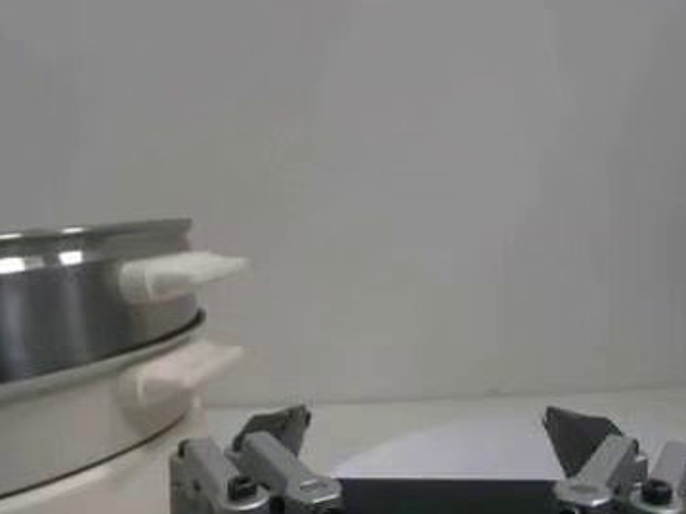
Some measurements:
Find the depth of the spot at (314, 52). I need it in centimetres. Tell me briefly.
67.1 cm from the camera.

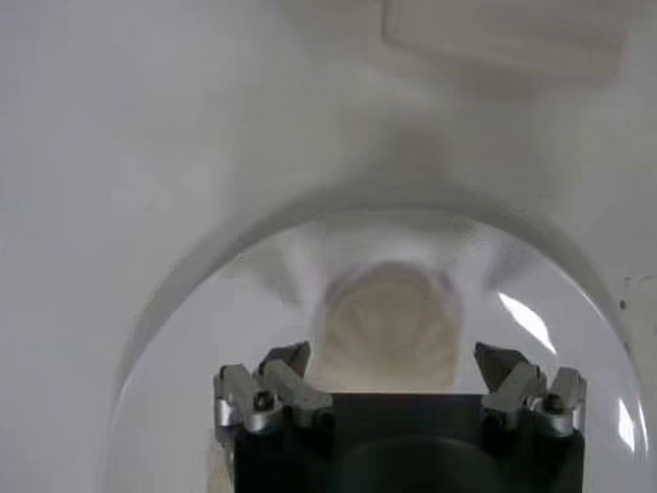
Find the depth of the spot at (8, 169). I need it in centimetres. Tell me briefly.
25.4 cm from the camera.

